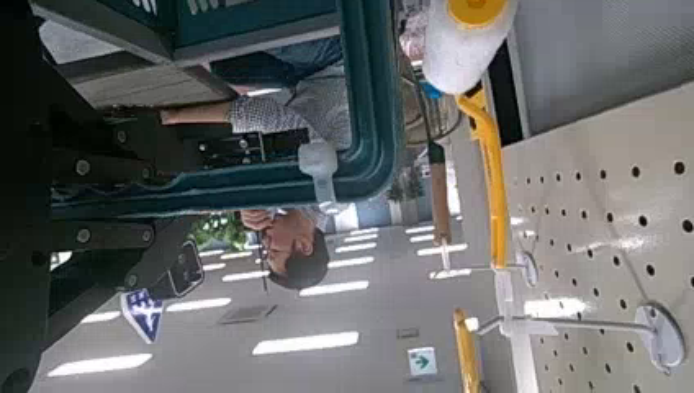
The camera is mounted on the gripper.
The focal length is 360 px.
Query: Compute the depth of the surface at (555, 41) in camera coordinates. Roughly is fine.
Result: 32 centimetres.
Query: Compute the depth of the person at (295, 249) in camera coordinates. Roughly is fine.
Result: 111 centimetres.
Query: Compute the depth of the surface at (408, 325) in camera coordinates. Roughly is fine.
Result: 355 centimetres.
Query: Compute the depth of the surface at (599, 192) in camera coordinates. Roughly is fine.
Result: 24 centimetres.
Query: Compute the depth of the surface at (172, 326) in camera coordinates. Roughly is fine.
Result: 419 centimetres.
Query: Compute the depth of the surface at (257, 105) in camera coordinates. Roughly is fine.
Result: 91 centimetres.
